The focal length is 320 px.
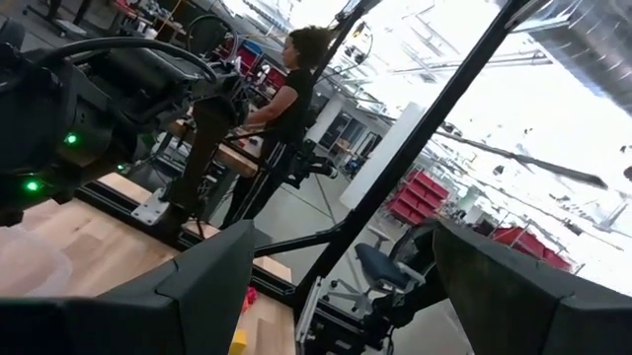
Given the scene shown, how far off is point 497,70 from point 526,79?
0.35m

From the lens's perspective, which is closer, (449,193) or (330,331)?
(330,331)

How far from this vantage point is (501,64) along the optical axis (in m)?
3.56

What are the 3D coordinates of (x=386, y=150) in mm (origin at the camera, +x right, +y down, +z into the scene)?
(1161, -508, 5430)

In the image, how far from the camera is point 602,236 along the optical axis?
13.008 ft

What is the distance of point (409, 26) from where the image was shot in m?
4.53

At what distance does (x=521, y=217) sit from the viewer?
15.119 feet

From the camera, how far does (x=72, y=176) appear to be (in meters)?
0.26

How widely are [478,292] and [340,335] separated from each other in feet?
2.82

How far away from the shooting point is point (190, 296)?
0.06 metres

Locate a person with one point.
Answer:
(286,108)

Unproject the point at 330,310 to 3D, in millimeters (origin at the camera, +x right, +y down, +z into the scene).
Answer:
(33, 355, 870)

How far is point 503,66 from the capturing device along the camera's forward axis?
3549 millimetres

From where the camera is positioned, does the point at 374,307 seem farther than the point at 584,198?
No

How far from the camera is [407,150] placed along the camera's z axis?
729mm

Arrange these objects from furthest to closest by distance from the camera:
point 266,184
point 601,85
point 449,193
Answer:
point 449,193, point 601,85, point 266,184

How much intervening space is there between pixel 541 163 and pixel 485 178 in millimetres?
768

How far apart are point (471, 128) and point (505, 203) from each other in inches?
49.77
